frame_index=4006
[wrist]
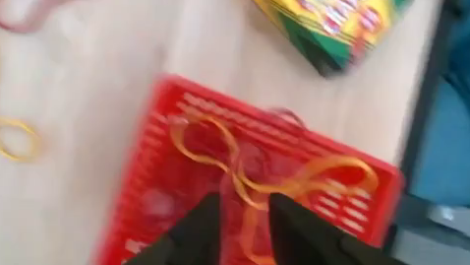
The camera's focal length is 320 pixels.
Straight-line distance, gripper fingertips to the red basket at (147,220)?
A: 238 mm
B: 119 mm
B
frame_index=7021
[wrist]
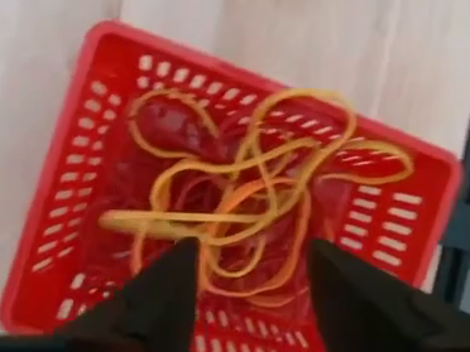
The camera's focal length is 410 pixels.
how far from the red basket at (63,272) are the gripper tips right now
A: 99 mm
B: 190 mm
A
